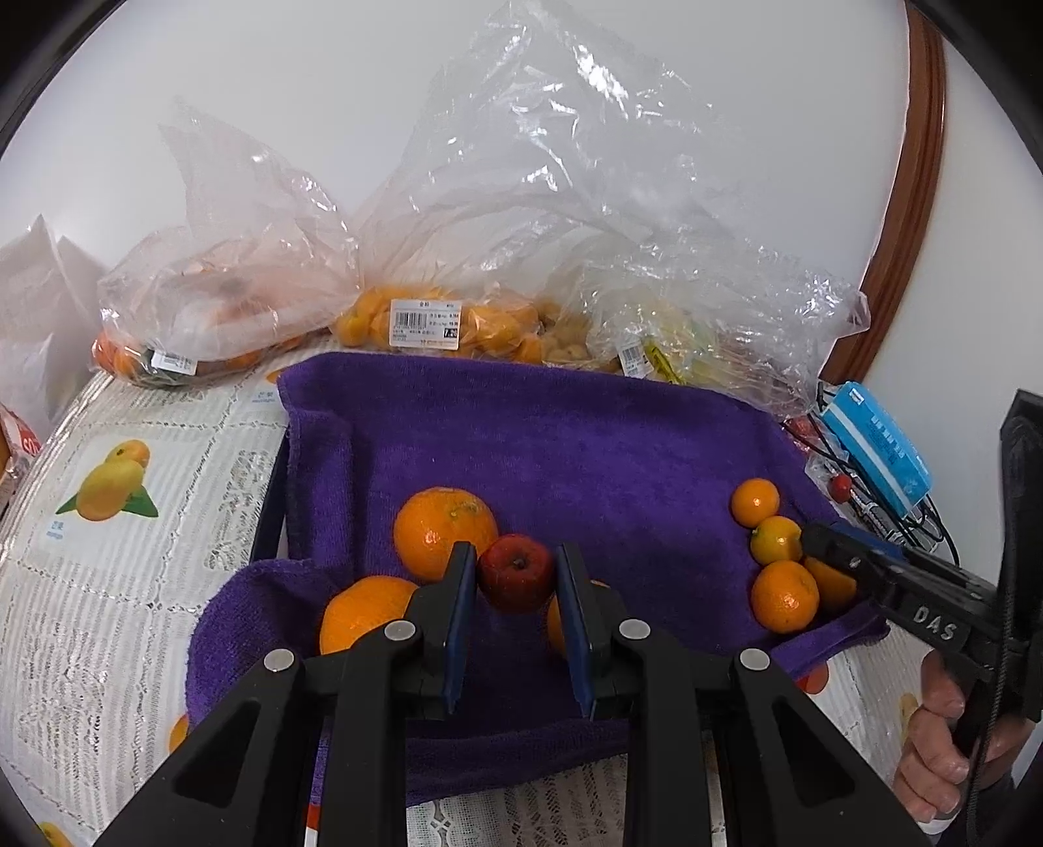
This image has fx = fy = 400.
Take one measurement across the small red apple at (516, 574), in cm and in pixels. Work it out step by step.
Real span ≈ 2.4 cm
Endpoints: (516, 534), (516, 613)
Span in pixels = 613 - 534 = 79 px
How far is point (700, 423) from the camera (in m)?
0.286
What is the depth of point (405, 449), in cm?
21.5
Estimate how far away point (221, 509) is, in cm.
15.9
